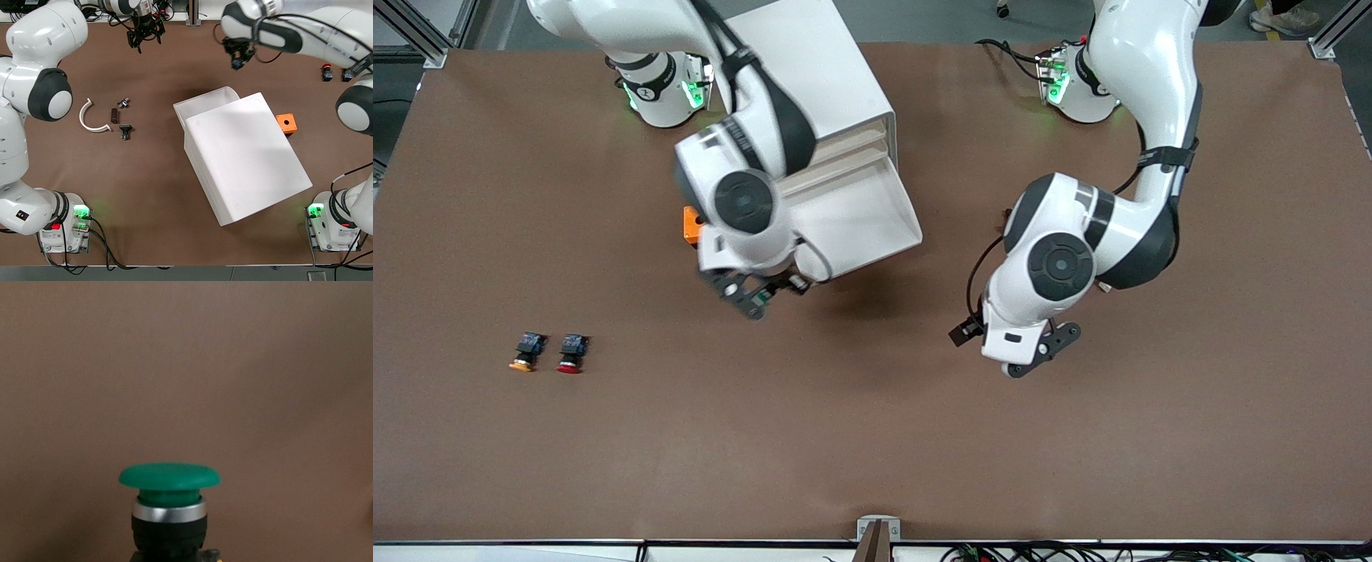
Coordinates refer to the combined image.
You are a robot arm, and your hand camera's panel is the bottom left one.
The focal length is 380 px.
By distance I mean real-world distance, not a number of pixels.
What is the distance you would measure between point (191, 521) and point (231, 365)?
0.790 ft

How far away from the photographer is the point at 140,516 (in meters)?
0.137

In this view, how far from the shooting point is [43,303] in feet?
1.081

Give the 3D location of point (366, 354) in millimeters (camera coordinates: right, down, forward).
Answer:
(175, -64, 374)

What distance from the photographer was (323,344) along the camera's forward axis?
367 millimetres

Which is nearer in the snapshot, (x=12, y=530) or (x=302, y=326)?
(x=12, y=530)

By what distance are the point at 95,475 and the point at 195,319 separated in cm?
16.6

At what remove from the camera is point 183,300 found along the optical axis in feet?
1.135

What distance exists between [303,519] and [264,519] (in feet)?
0.138

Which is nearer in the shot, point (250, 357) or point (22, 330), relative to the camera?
point (22, 330)

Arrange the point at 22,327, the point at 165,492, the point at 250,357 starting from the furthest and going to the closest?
the point at 250,357, the point at 22,327, the point at 165,492

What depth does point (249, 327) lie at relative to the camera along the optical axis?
1.168 feet

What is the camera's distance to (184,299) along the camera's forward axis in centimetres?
34.6

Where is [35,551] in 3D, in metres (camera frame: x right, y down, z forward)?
(-0.138, 0.119, 0.340)

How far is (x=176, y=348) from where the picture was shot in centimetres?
34.8

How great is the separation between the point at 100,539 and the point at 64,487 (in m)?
0.059

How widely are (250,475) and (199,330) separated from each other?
0.143 metres

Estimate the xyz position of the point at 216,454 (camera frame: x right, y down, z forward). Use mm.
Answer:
(28, 32, 360)

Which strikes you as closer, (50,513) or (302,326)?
(50,513)

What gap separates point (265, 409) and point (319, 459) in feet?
0.248

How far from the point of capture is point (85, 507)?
0.345 meters

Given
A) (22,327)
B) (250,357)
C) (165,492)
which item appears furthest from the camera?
(250,357)

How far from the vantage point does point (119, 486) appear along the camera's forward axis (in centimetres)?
34.8
